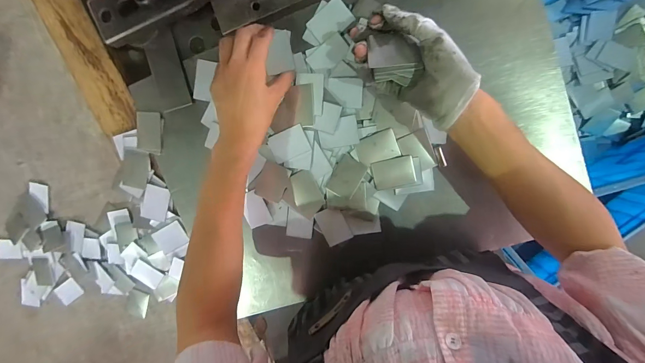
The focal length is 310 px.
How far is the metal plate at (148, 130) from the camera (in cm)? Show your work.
Endpoints: (149, 111), (149, 153)
True size ≈ 5.4 cm
Size in the image = 153 - 111 = 42 px
Depth = focal length × true size / size in the image = 310 × 5.4 / 42 = 39.9 cm
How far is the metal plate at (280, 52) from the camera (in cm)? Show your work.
Endpoints: (275, 29), (280, 73)
True size ≈ 5.3 cm
Size in the image = √((280 - 275)² + (73 - 29)²) = 44 px
Depth = focal length × true size / size in the image = 310 × 5.3 / 44 = 37.3 cm
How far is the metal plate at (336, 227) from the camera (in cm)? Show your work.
Endpoints: (324, 209), (342, 242)
True size ≈ 4.8 cm
Size in the image = √((342 - 324)² + (242 - 209)²) = 38 px
Depth = focal length × true size / size in the image = 310 × 4.8 / 38 = 39.2 cm
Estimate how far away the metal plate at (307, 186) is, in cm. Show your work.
Endpoints: (306, 170), (306, 204)
True size ≈ 4.3 cm
Size in the image = 204 - 170 = 34 px
Depth = focal length × true size / size in the image = 310 × 4.3 / 34 = 39.2 cm
